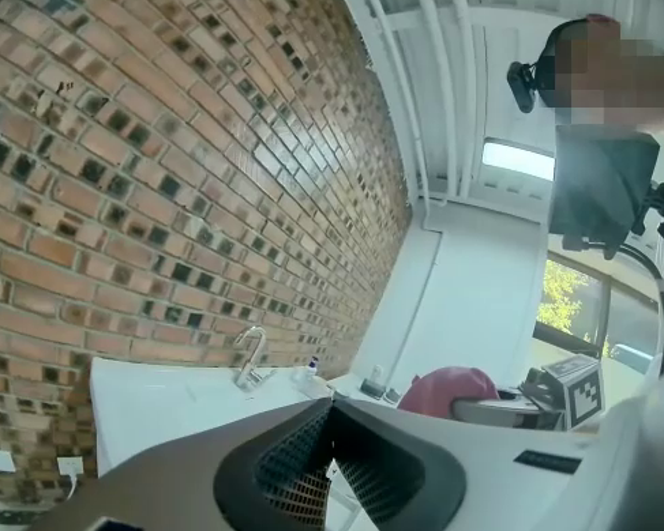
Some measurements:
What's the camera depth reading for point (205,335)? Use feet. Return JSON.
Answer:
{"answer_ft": 1.9}
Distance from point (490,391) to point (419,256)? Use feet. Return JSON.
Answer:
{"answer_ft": 6.4}
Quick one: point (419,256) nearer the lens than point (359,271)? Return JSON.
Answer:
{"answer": false}
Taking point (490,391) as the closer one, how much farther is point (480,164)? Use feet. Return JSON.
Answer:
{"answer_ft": 4.8}
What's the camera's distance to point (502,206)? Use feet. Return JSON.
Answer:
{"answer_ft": 5.7}
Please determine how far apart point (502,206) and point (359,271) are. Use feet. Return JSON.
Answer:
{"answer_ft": 5.6}
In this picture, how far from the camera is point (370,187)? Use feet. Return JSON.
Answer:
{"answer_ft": 4.0}
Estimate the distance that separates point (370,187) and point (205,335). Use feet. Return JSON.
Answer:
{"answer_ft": 3.8}
